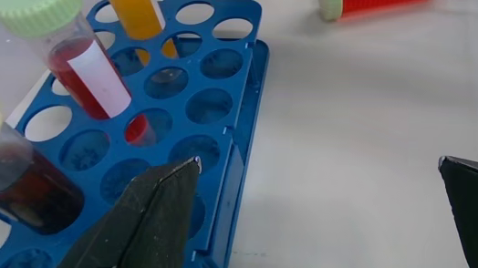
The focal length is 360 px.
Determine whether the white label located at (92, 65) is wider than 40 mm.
No
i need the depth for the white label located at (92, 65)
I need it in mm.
Depth: 182 mm.
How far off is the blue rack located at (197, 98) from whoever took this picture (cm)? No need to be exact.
Somewhere near 22 cm.
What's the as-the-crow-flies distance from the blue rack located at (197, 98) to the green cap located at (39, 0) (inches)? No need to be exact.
~4 in
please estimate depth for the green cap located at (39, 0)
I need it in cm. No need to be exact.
15 cm.
